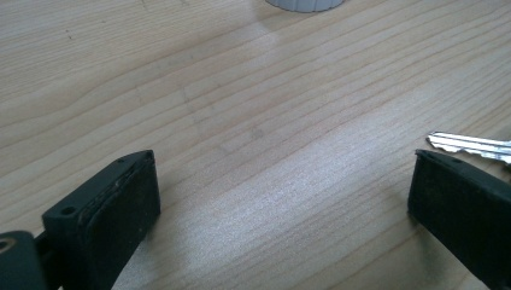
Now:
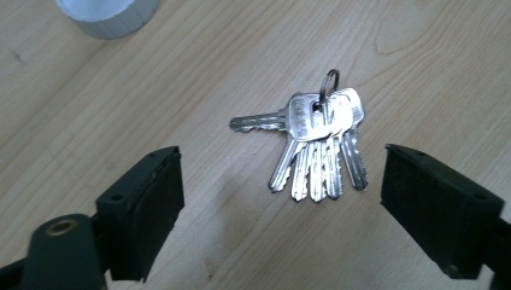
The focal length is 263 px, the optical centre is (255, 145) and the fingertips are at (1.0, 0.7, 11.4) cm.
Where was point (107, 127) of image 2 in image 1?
[264, 90]
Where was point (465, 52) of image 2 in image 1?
out of view
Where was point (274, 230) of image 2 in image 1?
out of view
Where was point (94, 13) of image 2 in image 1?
out of view
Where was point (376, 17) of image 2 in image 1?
out of view
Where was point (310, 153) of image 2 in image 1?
out of view
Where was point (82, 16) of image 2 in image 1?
out of view
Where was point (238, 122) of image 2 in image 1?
[440, 138]
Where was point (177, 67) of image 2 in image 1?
[363, 58]
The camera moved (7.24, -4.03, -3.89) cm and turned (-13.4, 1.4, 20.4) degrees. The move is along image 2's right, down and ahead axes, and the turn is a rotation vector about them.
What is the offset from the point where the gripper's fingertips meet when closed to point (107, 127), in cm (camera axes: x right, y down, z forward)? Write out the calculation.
Same point in image 1: (264, 90)
Lens distortion: small
Corrected for the turn = (264, 90) rotated by (13.4, -1.4, -20.4) degrees = (225, 24)
Parallax in x = 225 − 107 = 118 px
Pixels from centre = 225 − 255 = -30 px
Depth = (focal length × move right − pixels from centre × move ahead) ÷ parallax = (263 × 7.24 − (-30) × (-3.89)) ÷ 118 = (1904.12 − 116.7) ÷ 118 = 1787.42 ÷ 118 = 15.1 cm
Right of the camera = (x − centre x) × depth ÷ focal length = (107 − 255) × 15.1 ÷ 263 = -8.5 cm
Down from the camera = (y − centre y) × depth ÷ focal length = (127 − 145) × 15.1 ÷ 263 = -1.0 cm
Offset = (right, down, depth) − fingertips = (-8.5, -1.0, 15.1) − (1.0, 0.7, 11.4) = (-9.5, -1.7, 3.7) cm
Between the fingers? no
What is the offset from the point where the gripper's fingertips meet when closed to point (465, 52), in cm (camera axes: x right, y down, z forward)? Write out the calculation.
Same point in image 1: out of view, so can't triangulate
Depth ≈ 13.6 cm
Right of the camera = (x − centre x) × depth ÷ focal length = (465 − 255) × 13.6 ÷ 263 = 10.9 cm
Down from the camera = (y − centre y) × depth ÷ focal length = (52 − 145) × 13.6 ÷ 263 = -4.8 cm
Offset = (right, down, depth) − fingertips = (10.9, -4.8, 13.6) − (1.0, 0.7, 11.4) = (9.9, -5.5, 2.2) cm
Between the fingers? no
